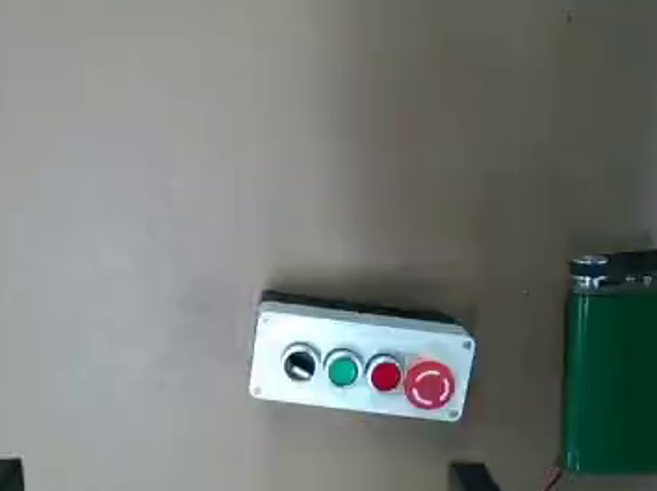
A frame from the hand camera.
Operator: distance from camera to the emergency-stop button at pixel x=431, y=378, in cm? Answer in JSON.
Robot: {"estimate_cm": 54.6}
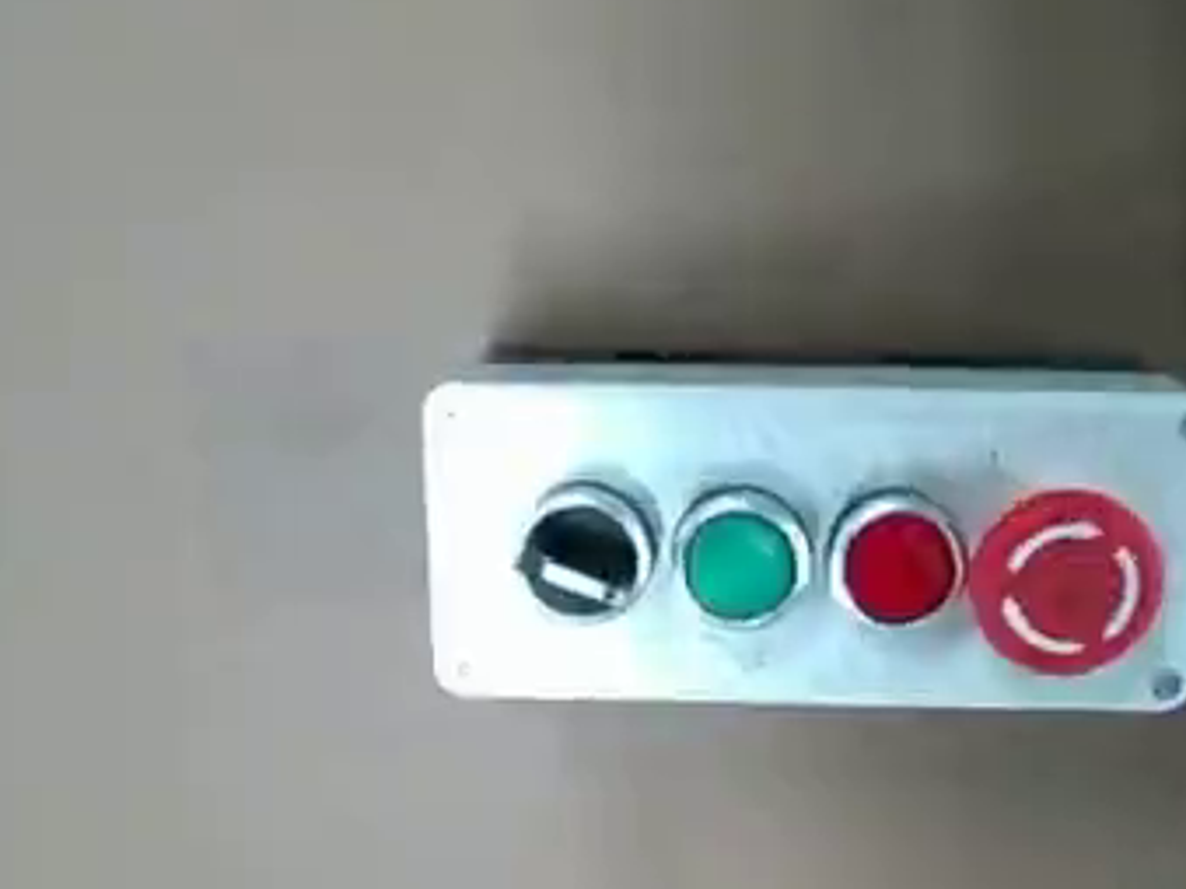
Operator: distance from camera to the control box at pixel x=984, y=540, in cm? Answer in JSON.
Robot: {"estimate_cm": 27.4}
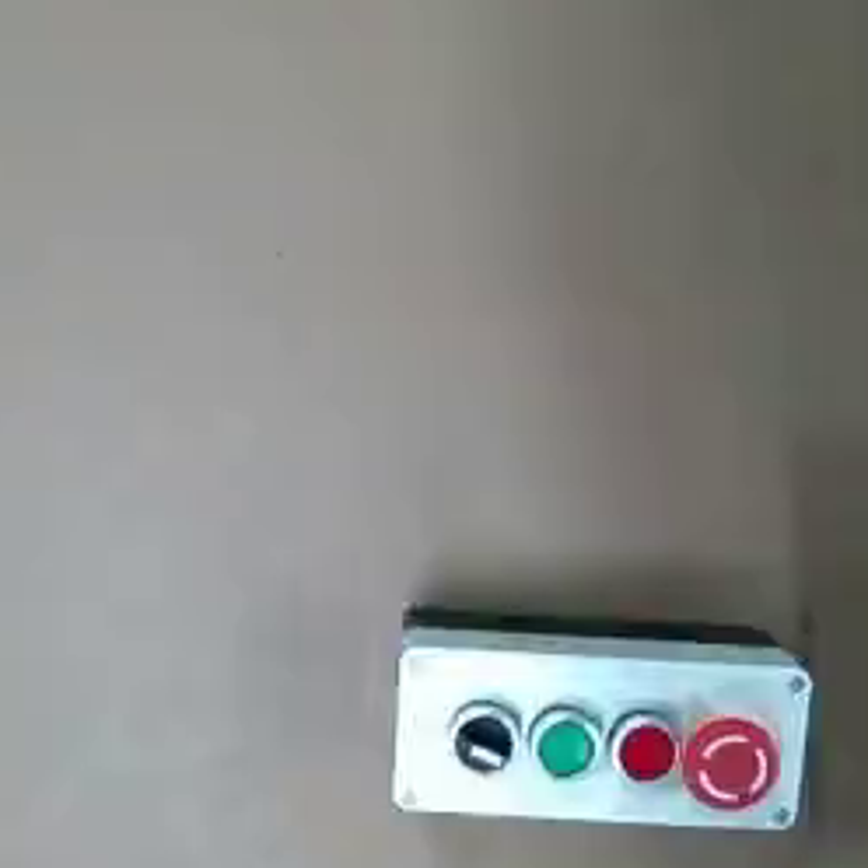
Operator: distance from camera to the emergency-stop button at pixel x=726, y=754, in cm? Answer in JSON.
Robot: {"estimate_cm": 54.7}
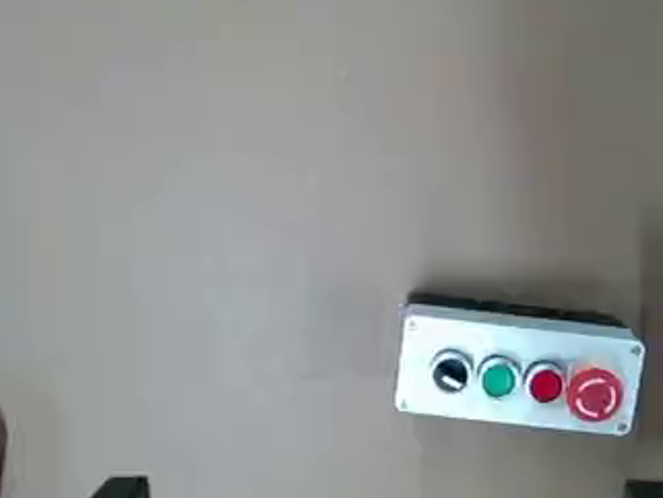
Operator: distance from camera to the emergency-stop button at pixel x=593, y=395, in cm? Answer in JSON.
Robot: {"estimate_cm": 54.9}
